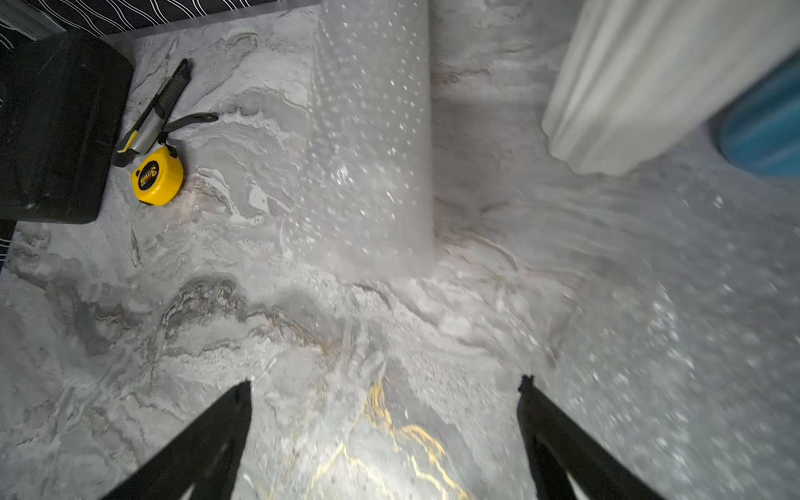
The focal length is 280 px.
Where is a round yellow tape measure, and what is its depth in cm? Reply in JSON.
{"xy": [156, 179], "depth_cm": 31.3}
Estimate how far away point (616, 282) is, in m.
0.19
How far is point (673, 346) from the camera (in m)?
0.18
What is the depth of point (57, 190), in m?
0.35
